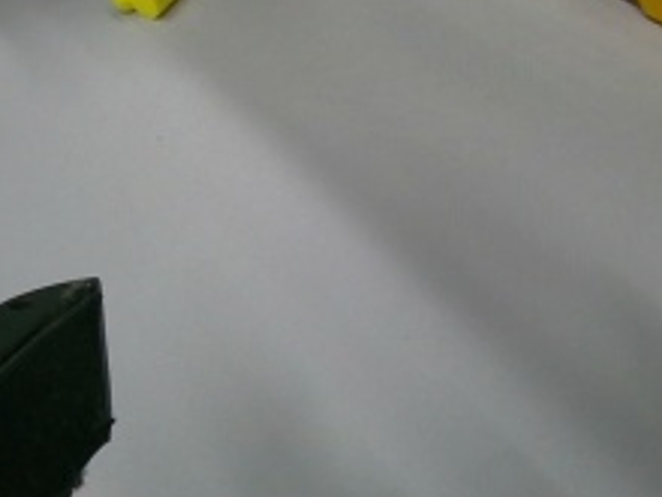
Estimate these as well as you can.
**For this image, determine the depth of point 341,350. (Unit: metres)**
Looks like 0.154 metres.

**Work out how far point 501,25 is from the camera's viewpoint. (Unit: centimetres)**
Roughly 21.5 centimetres from the viewpoint.

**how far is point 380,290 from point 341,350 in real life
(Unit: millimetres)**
Close to 19 millimetres.

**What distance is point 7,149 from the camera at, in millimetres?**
217 millimetres or so.

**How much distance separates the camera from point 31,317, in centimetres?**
7.8 centimetres, roughly.

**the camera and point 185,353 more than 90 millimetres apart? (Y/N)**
Y

